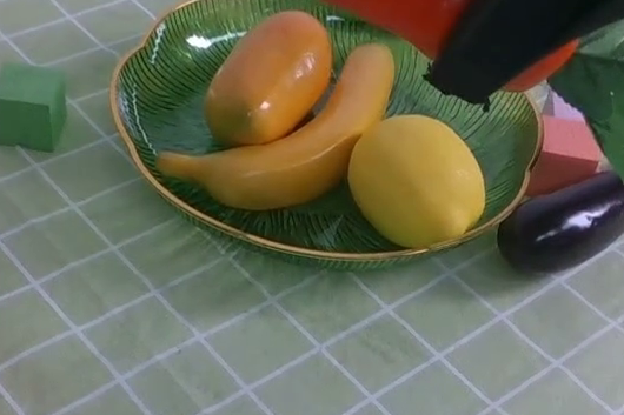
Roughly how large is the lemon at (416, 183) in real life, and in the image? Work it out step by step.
Physical span ≈ 7.2 cm
Opposite edges: (378, 125), (454, 239)
Apparent span = √((454 - 378)² + (239 - 125)²) = 137 px
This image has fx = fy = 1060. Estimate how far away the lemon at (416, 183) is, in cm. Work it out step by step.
Distance = focal length · physical span / apparent span = 1060 · 7.2 / 137 = 55.7 cm
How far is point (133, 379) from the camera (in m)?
0.528
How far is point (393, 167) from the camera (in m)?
0.551
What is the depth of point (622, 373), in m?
0.580
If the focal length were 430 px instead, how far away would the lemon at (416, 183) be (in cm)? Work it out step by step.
Distance = focal length · physical span / apparent span = 430 · 7.2 / 137 = 22.6 cm
